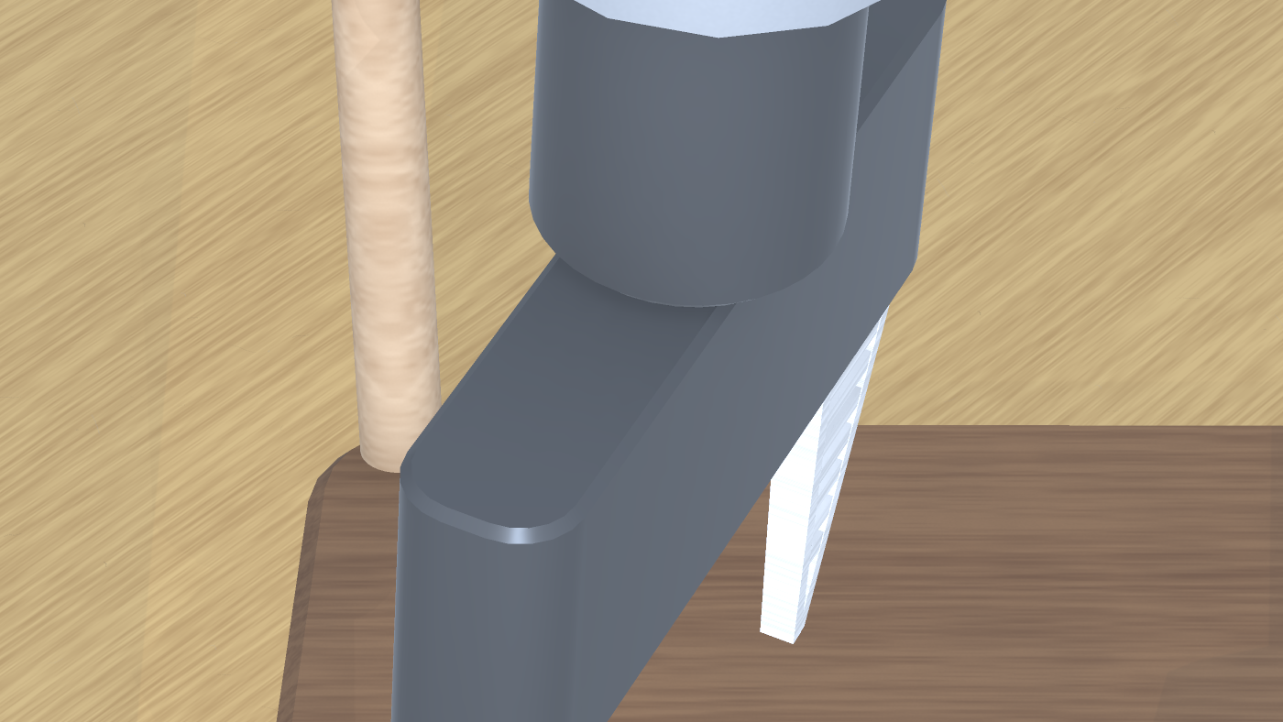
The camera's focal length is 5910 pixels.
(1) Work out how far the spot at pixel (524,244) is from the spot at pixel (818,83).
A) 2086 mm
B) 1222 mm
C) 715 mm
Solution: A
(2) Are the camera and the spot at pixel (663,461) separated by more than 1000 mm?
A) Yes
B) No
Solution: B
(3) Answer this for the image: the spot at pixel (524,244) closer to the camera than the spot at pixel (846,101)?
A) No
B) Yes
Solution: A
(4) Would you say the spot at pixel (818,83) lies more than 2000 mm from where the camera is?
A) No
B) Yes
Solution: A
(5) Work out how far the spot at pixel (126,383) is from the camera's viewpoint.
A) 2817 mm
B) 1711 mm
Solution: A
(6) How much farther into the scene does the spot at pixel (306,438) lie than the spot at pixel (565,96)?
A) 747 mm
B) 1948 mm
C) 1206 mm
Solution: B
(7) What's the as-the-crow-flies distance from the spot at pixel (126,383) to the spot at pixel (306,438)?
A) 48 mm
B) 100 mm
Solution: B
